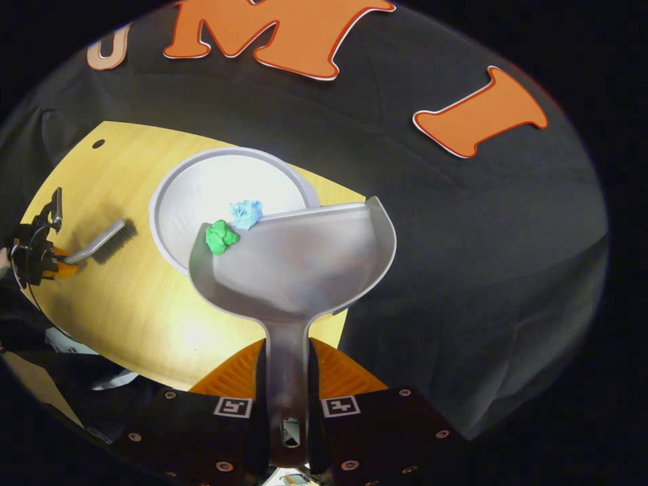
How far does the camera sit from the wooden worktop @ (134, 304)? roughly 315 millimetres
Let me know the depth of the dustpan @ (295, 264). roughly 181 millimetres
In this image, which is closer: the broom @ (106, 241) or the surface at (261, 136)? the broom @ (106, 241)
Camera distance of the surface at (207, 361)? roughly 345 millimetres
What's the as-the-crow-flies distance from the broom @ (106, 241) to the wooden worktop @ (134, 304)? roughly 193 millimetres
